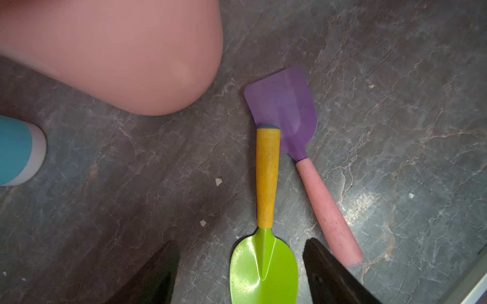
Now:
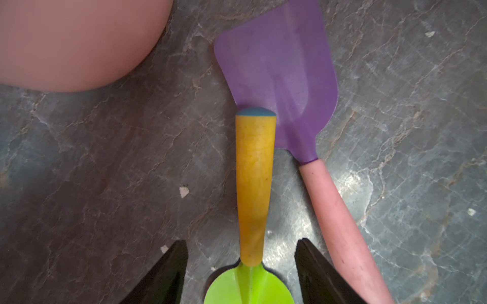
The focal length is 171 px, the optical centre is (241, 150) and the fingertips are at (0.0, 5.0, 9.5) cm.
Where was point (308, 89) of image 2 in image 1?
[299, 116]
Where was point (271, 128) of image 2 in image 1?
[278, 136]
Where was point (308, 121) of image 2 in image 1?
[300, 135]
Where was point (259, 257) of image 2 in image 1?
[271, 221]
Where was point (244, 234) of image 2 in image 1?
[261, 205]
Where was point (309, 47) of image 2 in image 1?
[298, 93]
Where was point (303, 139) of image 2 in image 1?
[297, 146]
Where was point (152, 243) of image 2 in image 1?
[194, 218]
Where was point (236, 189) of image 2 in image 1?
[256, 174]
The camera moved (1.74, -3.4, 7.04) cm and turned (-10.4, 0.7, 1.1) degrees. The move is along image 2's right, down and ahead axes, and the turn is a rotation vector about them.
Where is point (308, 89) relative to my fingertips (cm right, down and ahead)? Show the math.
In image 1: (299, 116)
Lens distortion: small
Without the rotation = (299, 116) rotated by (10.4, -0.7, -1.1) degrees = (299, 81)
Shift in x = 299 − 308 = -9 px, too small to triangulate
Depth ≈ 12.3 cm
Right of the camera ≈ 4.8 cm
Down from the camera ≈ -4.2 cm
From the fingertips = (right, down, depth) − fingertips = (4.8, -4.2, 12.3) − (0.0, 5.0, 9.5) = (4.8, -9.2, 2.8) cm
Between the fingers? no
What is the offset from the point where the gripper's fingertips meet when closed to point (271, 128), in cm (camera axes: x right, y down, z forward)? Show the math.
In image 1: (278, 136)
Lens distortion: small
Without the rotation = (278, 136) rotated by (10.4, -0.7, -1.1) degrees = (276, 103)
Shift in y = 103 − 128 = -25 px
Pixels from centre = 103 − 150 = -47 px
Depth = (focal length × move down − pixels from centre × move ahead) / shift = (171 × (-3.4) − (-47) × 7.04) / (-25) = (-581.4 − (-330.88)) / (-25) = -250.52 / (-25) = 10.0 cm
Right of the camera = (x − centre x) × depth / focal length = (271 − 241) × 10.0 / 171 = 1.8 cm
Down from the camera = (y − centre y) × depth / focal length = (128 − 150) × 10.0 / 171 = -1.3 cm
From the fingertips = (right, down, depth) − fingertips = (1.8, -1.3, 10.0) − (0.0, 5.0, 9.5) = (1.8, -6.3, 0.5) cm
Between the fingers? no
